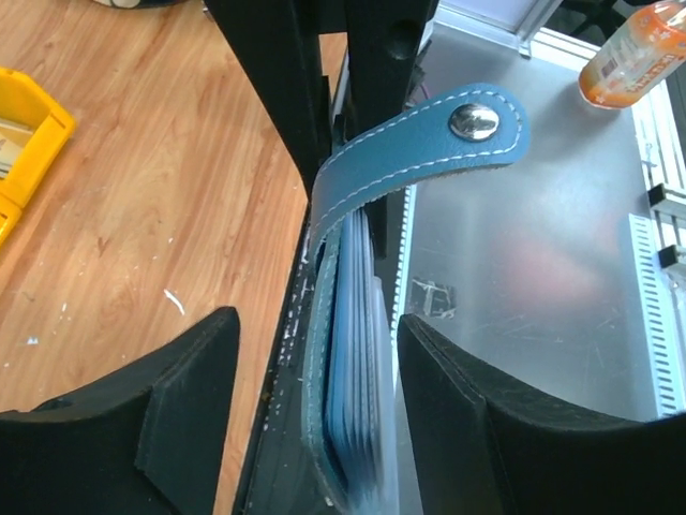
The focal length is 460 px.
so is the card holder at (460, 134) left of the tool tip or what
no
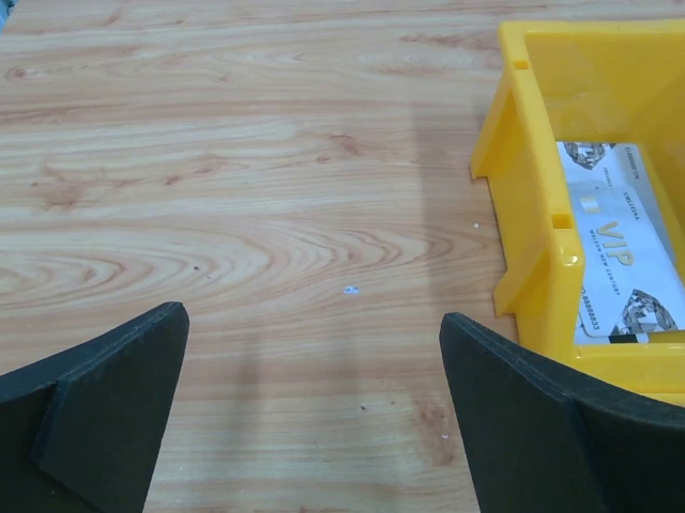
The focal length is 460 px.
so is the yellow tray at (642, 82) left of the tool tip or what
no
